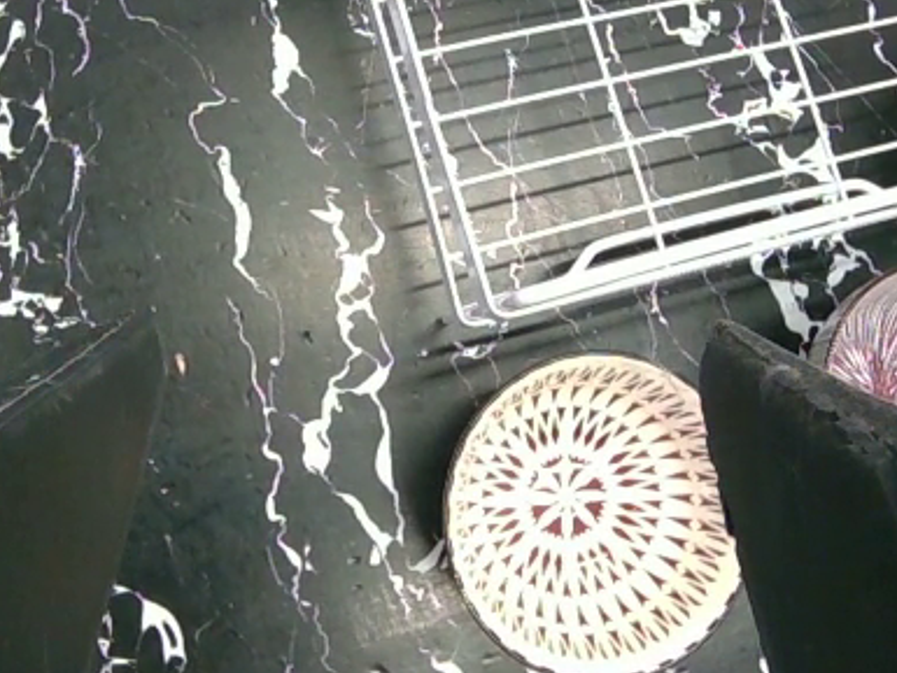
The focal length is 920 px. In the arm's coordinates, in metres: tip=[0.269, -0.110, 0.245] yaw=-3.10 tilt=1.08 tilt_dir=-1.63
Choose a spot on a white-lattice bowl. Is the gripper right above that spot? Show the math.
White-lattice bowl: at (590, 548)
Where the gripper would land: (331, 374)
Offset right in the image ~ 0.103 m
Offset up in the image ~ -0.068 m
Image right, in the arm's axes = (cos(yaw), sin(yaw)) = (cos(-3.10), sin(-3.10)) = (-0.999, -0.042)
Image up, in the arm's axes = (-sin(yaw), cos(yaw)) = (0.042, -0.999)
Move = offset right * image right + offset up * image up = 0.103 * (-0.999, -0.042) + (-0.068) * (0.042, -0.999) = (-0.106, 0.064) m
Goal = tip + move = (0.269, -0.110) + (-0.106, 0.064) = (0.163, -0.046) m
Distance to move = sqrt((-0.106)**2 + 0.064**2) = 0.124 m
Lined up (within 0.02 m)? 0.124 >= 0.02, so no
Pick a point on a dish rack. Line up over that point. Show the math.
Dish rack: at (690, 38)
Where the gripper would land: (331, 374)
Offset right in the image ~ 0.163 m
Offset up in the image ~ 0.156 m
Image right, in the arm's axes = (cos(yaw), sin(yaw)) = (cos(-3.10), sin(-3.10)) = (-0.999, -0.042)
Image up, in the arm's axes = (-sin(yaw), cos(yaw)) = (0.042, -0.999)
Move = offset right * image right + offset up * image up = 0.163 * (-0.999, -0.042) + 0.156 * (0.042, -0.999) = (-0.156, -0.163) m
Goal = tip + move = (0.269, -0.110) + (-0.156, -0.163) = (0.113, -0.273) m
Distance to move = sqrt((-0.156)**2 + (-0.163)**2) = 0.226 m
Lined up before moving (within 0.02 m)? 0.226 >= 0.02, so no
